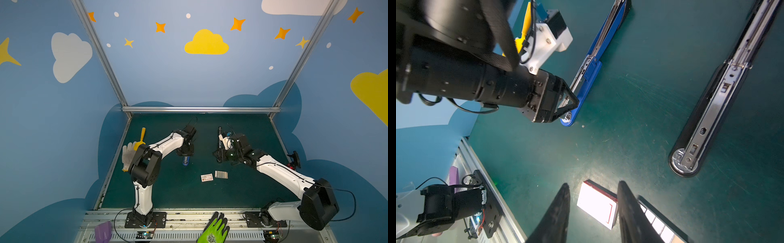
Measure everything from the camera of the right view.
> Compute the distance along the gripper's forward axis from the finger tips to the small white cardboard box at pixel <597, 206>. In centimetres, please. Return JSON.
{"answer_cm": 7.3}
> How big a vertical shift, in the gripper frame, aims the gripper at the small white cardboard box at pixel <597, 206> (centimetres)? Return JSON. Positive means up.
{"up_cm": -14.4}
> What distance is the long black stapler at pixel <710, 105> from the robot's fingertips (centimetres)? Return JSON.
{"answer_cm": 17.5}
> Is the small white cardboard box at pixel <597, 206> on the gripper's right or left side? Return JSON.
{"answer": "right"}
